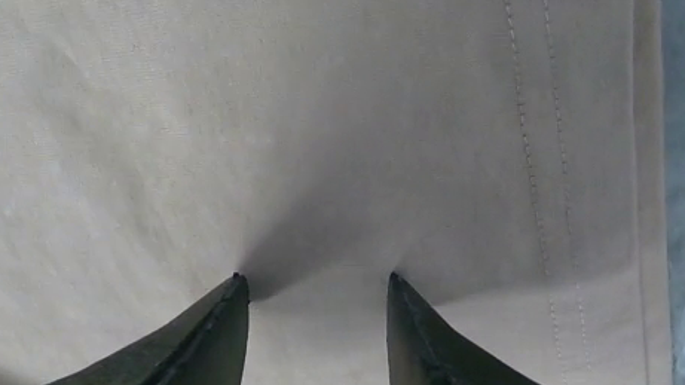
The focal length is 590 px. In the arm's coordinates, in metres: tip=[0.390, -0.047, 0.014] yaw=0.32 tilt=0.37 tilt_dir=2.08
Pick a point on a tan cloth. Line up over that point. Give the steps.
Tan cloth: at (140, 82)
Where the gripper would land: (316, 287)
Gap right in the picture ≈ -0.037 m
Gap up in the picture ≈ 0.053 m
Picture right, in the arm's axes = (cos(yaw), sin(yaw)) = (cos(0.32), sin(0.32)) = (0.949, 0.315)
Picture up, in the arm's axes = (-sin(yaw), cos(yaw)) = (-0.315, 0.949)
Move = gap right * picture right + gap up * picture up = -0.037 * (0.949, 0.315) + 0.053 * (-0.315, 0.949) = (-0.052, 0.039) m
Target = tip + move = (0.390, -0.047) + (-0.052, 0.039) = (0.338, -0.008) m
Length of the move = sqrt((-0.052)^2 + 0.039^2) = 0.065 m
Lined up to begin with (within 0.02 m)? 0.065 >= 0.02, so no
